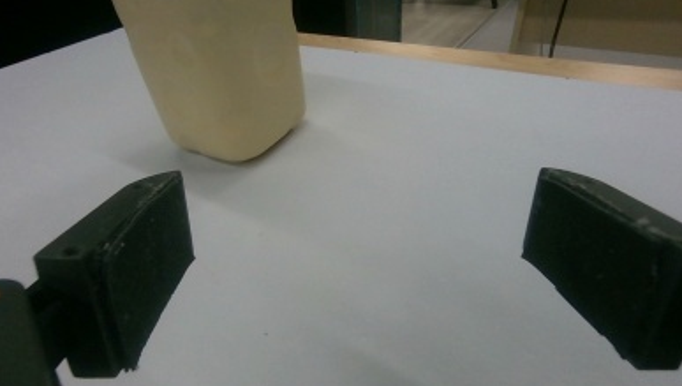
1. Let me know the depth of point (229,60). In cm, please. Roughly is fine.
21 centimetres
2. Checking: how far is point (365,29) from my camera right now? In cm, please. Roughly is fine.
173 centimetres
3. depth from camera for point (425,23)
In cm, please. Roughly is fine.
281 centimetres
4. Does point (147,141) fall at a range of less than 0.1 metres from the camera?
no
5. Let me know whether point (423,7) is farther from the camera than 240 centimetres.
yes
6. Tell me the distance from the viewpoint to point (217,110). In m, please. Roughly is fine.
0.23 metres
